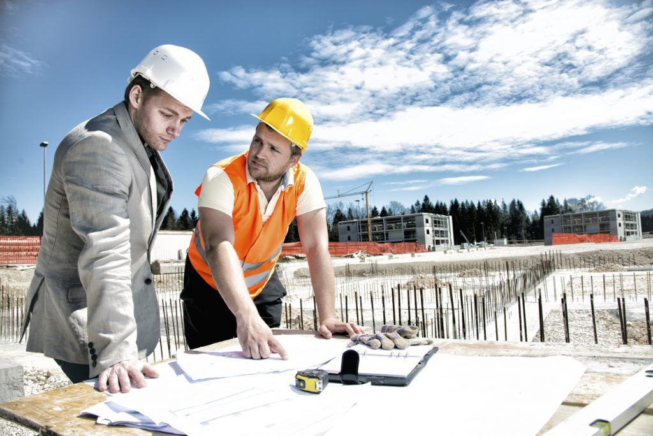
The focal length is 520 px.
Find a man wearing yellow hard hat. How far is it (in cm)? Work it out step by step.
Position in the image: (257, 238)
Edge pixels: (245, 355), (287, 99)
Apparent span = sqrt((287 - 245)^2 + (355 - 99)^2) = 259 px
Physical span ≈ 108.6 cm
Depth = focal length * physical span / apparent span = 520 * 108.6 / 259 = 218.0 cm
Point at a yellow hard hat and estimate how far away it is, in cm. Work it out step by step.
Position in the image: (289, 120)
Edge pixels: (268, 104), (310, 136)
Apparent span = sqrt((310 - 268)^2 + (136 - 104)^2) = 53 px
Physical span ≈ 21.4 cm
Depth = focal length * physical span / apparent span = 520 * 21.4 / 53 = 210.0 cm
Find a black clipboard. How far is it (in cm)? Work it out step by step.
Position in the image: (383, 380)
Edge pixels: (328, 375), (425, 364)
Apparent span = sqrt((425 - 328)^2 + (375 - 364)^2) = 98 px
Physical span ≈ 25.1 cm
Depth = focal length * physical span / apparent span = 520 * 25.1 / 98 = 133.2 cm
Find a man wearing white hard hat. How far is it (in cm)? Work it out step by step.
Position in the image: (111, 227)
Edge pixels: (73, 379), (156, 48)
Apparent span = sqrt((156 - 73)^2 + (379 - 48)^2) = 341 px
Physical span ≈ 109.0 cm
Depth = focal length * physical span / apparent span = 520 * 109.0 / 341 = 166.2 cm
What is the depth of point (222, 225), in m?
1.972
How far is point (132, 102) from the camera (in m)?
1.795
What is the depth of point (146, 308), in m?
1.792
